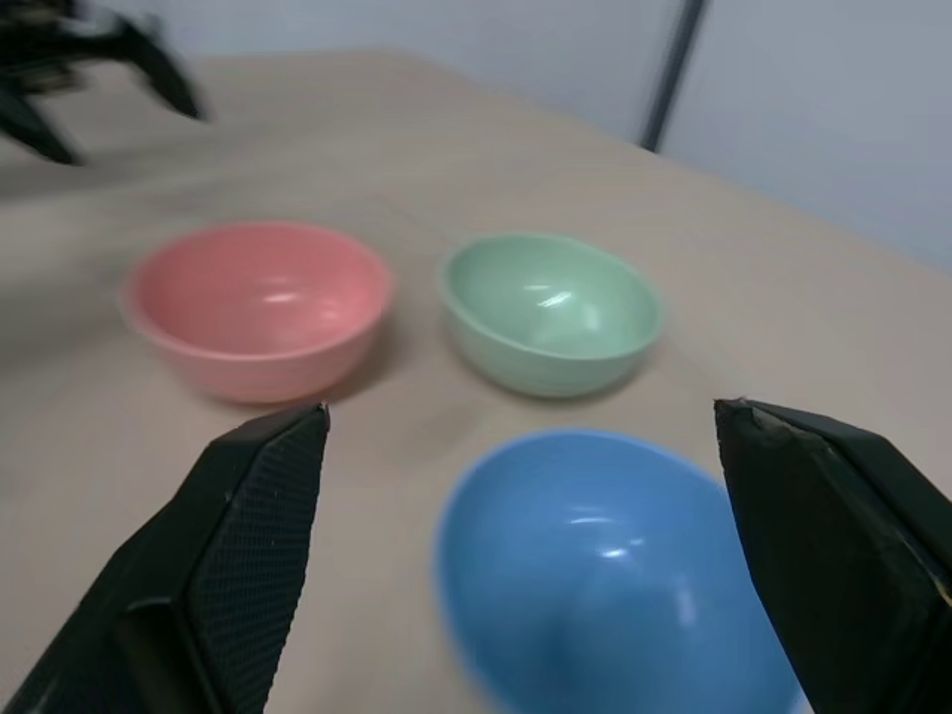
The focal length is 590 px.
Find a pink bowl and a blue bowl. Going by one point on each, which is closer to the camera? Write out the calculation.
Pink bowl: pixel (262, 311), depth ~ 34.6 cm
Blue bowl: pixel (597, 588), depth ~ 23.9 cm
Depths: 23.9 < 34.6
Closer: blue bowl
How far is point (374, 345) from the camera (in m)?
0.34
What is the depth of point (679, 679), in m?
0.21
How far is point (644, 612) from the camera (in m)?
0.23
